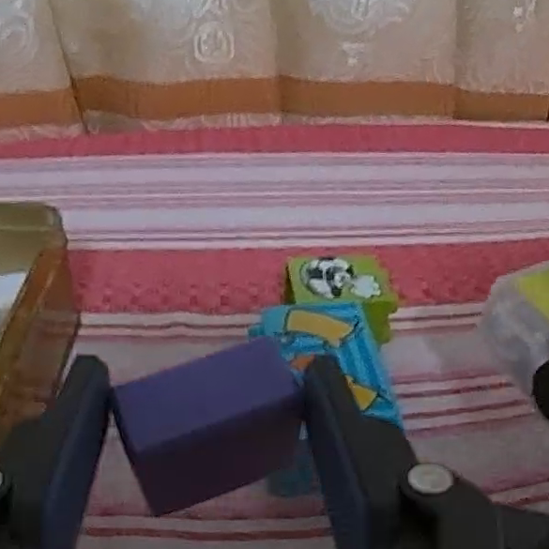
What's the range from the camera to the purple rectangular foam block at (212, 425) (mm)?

108

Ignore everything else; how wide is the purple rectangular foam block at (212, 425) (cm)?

3.7

